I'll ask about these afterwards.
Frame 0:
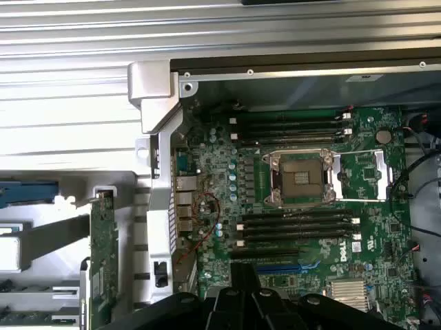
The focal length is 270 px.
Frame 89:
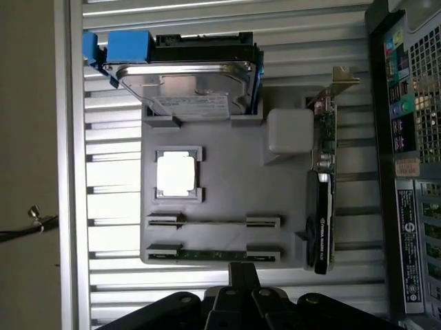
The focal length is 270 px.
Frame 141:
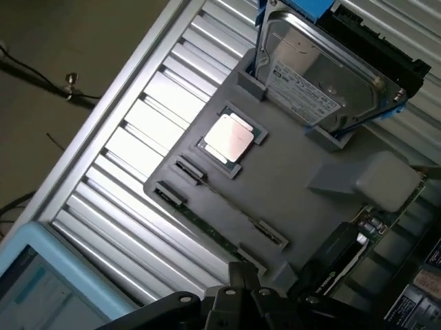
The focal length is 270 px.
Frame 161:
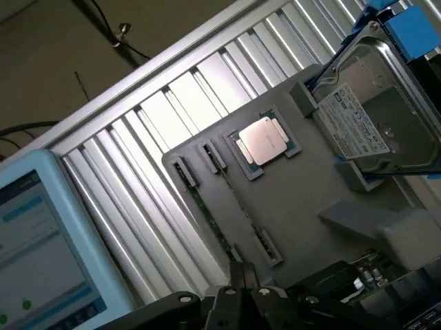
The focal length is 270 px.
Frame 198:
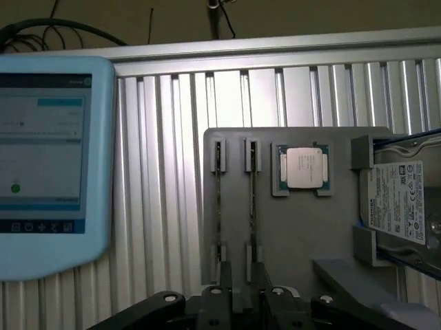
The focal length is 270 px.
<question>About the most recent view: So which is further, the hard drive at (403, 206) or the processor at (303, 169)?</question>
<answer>The processor</answer>
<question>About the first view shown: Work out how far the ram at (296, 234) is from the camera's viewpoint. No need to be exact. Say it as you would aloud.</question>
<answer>Three hundred fifty-seven millimetres</answer>
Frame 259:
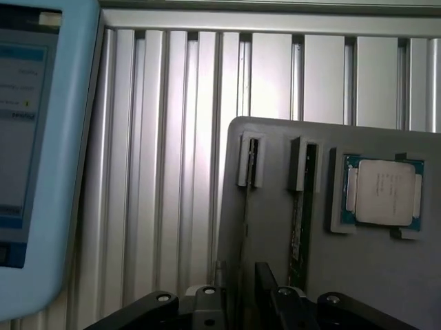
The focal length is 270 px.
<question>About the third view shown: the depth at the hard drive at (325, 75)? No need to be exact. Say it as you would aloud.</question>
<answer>One hundred eighty-one millimetres</answer>
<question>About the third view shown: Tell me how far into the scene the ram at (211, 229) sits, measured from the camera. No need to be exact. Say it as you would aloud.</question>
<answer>Two hundred ninety millimetres</answer>
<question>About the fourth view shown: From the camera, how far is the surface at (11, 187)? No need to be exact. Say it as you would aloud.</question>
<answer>Two hundred eighty millimetres</answer>
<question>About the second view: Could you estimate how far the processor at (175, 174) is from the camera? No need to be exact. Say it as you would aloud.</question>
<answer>Three hundred four millimetres</answer>
